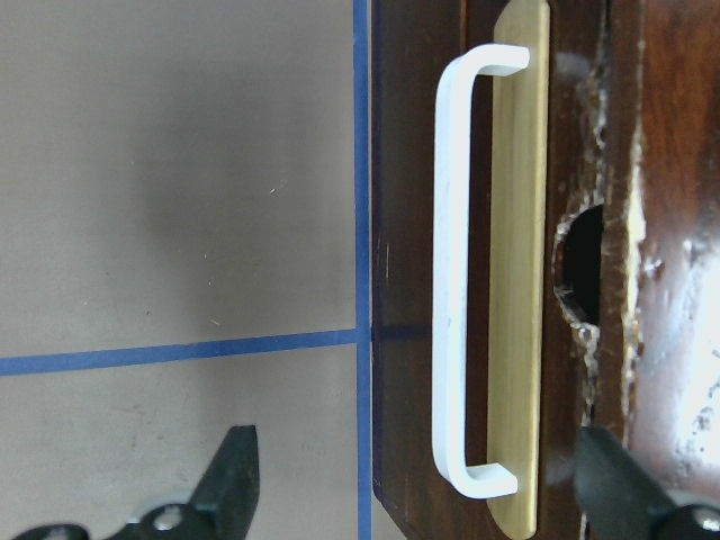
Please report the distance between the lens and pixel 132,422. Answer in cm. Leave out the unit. 31.2
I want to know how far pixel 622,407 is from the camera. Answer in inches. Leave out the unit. 6.3
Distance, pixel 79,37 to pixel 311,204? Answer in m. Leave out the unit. 0.156
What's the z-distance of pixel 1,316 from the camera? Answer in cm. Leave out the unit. 28.5
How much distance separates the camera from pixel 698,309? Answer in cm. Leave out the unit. 16.6
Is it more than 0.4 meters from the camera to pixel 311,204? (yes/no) No
